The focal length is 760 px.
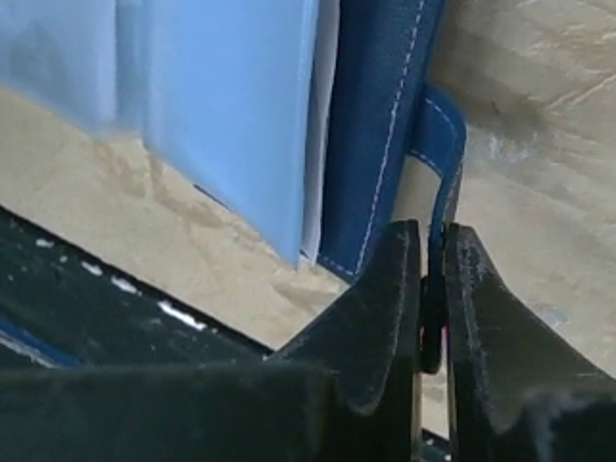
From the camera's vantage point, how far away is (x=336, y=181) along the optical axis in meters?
0.180

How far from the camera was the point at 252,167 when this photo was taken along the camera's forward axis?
0.608 ft

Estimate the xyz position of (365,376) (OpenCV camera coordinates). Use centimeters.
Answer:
(0.6, 1.4, 7.8)

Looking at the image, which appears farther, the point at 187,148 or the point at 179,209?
the point at 179,209

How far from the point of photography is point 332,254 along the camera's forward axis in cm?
19.6

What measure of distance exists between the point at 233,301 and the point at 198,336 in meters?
0.024

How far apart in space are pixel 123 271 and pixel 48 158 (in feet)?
0.151

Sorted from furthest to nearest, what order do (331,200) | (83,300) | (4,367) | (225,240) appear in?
(4,367), (83,300), (225,240), (331,200)

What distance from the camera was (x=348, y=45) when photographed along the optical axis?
15.8cm

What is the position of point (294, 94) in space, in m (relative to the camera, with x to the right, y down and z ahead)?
(-0.003, -0.029, 0.162)

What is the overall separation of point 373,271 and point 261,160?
7.2cm

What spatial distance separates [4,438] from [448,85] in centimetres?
14.6

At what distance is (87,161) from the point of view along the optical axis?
25.1 cm

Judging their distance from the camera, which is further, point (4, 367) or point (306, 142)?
point (4, 367)

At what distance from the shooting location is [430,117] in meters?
0.163

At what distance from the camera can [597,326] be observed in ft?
0.618

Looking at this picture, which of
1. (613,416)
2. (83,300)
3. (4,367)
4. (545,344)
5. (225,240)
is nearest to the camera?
(613,416)

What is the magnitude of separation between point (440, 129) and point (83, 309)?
180mm

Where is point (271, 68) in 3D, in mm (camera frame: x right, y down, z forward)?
(-8, -35, 164)

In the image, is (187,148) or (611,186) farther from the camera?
(187,148)

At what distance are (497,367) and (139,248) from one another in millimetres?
200

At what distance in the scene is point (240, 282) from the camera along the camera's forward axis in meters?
0.249

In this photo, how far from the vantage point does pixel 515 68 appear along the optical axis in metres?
0.157
